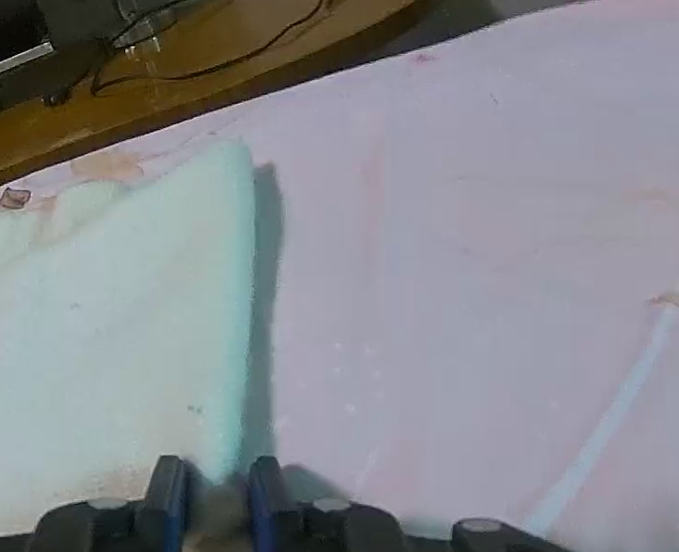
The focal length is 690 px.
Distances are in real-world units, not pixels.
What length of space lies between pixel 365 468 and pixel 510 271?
0.243ft

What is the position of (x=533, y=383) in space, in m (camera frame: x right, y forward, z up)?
(0.047, 0.157, -0.025)

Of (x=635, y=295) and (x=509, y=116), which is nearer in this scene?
(x=635, y=295)

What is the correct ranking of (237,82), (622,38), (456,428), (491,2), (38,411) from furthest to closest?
(491,2), (237,82), (622,38), (38,411), (456,428)

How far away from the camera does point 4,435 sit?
0.572 feet

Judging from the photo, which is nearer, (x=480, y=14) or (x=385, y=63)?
(x=385, y=63)

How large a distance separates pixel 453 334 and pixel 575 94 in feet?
0.48

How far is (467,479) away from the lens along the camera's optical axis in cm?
14.0

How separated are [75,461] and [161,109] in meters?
0.52

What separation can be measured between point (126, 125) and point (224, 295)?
47.4 centimetres

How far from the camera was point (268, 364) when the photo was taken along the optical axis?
181 millimetres

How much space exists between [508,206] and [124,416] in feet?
0.43

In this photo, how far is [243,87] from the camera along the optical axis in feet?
2.06

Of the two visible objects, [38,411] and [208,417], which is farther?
[38,411]

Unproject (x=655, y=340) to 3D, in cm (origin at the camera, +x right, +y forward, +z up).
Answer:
(7.9, 15.7, -1.5)

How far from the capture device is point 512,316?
17.6 centimetres

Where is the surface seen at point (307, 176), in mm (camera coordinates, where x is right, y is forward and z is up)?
(-12, 257, 37)

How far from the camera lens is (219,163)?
9.63 inches

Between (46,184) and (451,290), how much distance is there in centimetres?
22.3

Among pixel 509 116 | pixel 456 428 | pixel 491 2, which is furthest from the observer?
pixel 491 2

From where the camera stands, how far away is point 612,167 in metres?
0.22

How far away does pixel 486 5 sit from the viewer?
992mm

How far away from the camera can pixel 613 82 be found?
0.27 meters
